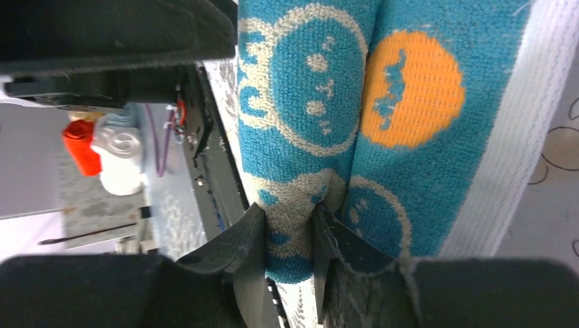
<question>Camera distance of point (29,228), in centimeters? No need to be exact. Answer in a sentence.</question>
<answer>Point (29,228) has a depth from the camera of 184 centimeters.</answer>
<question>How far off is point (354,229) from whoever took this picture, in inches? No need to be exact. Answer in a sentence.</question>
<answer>Point (354,229) is at a depth of 5 inches.</answer>
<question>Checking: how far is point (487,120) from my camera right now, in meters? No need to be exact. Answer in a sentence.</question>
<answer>Point (487,120) lies at roughly 0.09 meters from the camera.</answer>
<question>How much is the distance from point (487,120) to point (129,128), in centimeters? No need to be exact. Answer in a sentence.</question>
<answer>distance from point (487,120) to point (129,128) is roughly 77 centimeters</answer>
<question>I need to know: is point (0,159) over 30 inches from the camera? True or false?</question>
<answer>True.</answer>
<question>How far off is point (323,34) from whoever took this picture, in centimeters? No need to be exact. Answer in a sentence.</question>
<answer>Point (323,34) has a depth from the camera of 9 centimeters.</answer>
